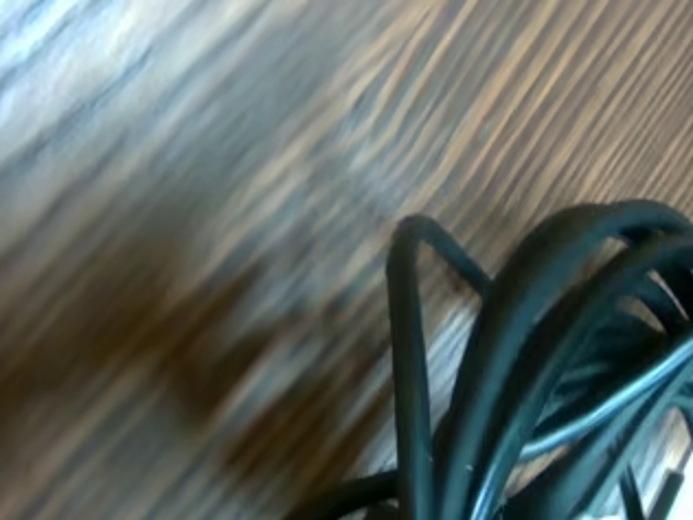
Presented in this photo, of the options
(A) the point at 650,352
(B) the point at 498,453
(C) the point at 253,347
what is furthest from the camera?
(C) the point at 253,347

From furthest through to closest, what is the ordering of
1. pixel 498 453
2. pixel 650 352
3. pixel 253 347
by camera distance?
pixel 253 347 > pixel 650 352 > pixel 498 453

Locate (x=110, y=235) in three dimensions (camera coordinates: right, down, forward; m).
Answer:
(-0.038, -0.004, 0.124)

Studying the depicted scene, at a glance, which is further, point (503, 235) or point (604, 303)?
point (503, 235)

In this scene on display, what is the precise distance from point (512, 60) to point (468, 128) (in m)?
0.017

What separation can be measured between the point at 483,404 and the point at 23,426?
0.256 ft

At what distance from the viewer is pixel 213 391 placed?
13.1cm

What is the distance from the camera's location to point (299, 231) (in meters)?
0.132

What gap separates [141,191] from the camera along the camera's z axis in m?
0.125

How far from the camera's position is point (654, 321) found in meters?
0.114

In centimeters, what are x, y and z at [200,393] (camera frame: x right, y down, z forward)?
(-2.5, 2.4, 13.0)

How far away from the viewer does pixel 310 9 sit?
0.129 m

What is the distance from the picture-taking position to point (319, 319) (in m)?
0.135

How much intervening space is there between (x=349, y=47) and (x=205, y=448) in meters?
0.077

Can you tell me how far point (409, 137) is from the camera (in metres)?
0.136

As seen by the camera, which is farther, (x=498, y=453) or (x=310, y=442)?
(x=310, y=442)

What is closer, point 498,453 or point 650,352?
point 498,453

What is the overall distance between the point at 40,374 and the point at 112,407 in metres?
0.012

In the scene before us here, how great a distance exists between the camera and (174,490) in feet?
0.428

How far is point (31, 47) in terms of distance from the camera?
118mm

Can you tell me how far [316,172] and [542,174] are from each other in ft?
0.156

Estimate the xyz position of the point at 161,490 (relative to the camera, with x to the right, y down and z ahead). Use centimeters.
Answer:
(-3.2, 4.1, 13.0)
